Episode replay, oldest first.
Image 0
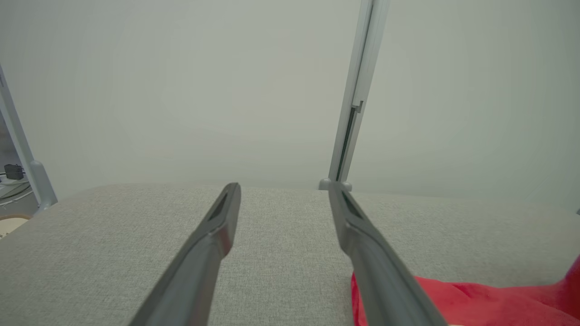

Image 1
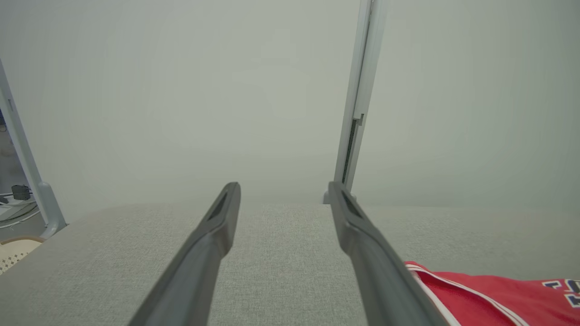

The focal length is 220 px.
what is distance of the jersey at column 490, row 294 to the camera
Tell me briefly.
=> Somewhere near 9.1 inches.
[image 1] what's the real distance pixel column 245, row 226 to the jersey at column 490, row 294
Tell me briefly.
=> roughly 12.6 inches
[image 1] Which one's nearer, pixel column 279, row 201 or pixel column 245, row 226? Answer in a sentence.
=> The closer one is pixel column 245, row 226.
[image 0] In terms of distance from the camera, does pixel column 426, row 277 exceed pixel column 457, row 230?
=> no
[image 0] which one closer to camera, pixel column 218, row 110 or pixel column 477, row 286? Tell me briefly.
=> Closer: pixel column 477, row 286
